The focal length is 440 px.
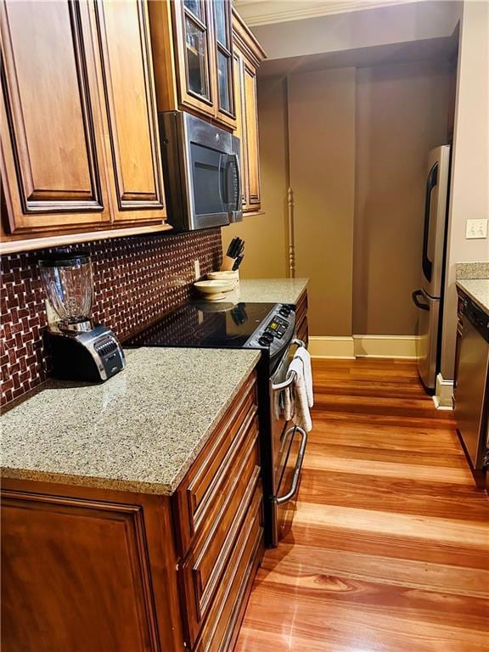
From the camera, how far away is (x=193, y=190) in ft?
5.43

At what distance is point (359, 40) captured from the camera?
305cm

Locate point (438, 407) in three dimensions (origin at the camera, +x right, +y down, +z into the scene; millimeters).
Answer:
(1337, 559, 3004)

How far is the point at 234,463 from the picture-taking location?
1.29 m

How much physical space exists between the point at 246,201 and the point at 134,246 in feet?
3.42

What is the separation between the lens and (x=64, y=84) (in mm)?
1014

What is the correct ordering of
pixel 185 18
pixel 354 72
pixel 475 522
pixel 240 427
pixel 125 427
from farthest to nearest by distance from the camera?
pixel 354 72
pixel 475 522
pixel 185 18
pixel 240 427
pixel 125 427

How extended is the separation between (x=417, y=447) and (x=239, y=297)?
4.46ft

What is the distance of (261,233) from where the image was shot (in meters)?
4.05

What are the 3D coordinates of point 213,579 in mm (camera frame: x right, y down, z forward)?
(-80, 652, 1121)

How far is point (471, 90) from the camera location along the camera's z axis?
2594mm

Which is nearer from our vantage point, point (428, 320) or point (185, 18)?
point (185, 18)

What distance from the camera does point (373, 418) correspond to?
9.63ft

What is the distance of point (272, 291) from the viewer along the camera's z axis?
8.60ft

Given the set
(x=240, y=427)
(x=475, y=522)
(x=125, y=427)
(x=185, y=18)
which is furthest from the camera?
(x=475, y=522)

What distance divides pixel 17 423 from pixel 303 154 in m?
3.38

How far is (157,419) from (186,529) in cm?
25

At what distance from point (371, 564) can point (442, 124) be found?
3304 millimetres

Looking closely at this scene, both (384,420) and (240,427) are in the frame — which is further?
(384,420)

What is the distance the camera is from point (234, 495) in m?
1.29

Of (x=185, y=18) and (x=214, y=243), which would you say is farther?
(x=214, y=243)

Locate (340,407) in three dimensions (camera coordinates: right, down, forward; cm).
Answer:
(68, 58, 312)

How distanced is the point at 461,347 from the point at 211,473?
198 centimetres
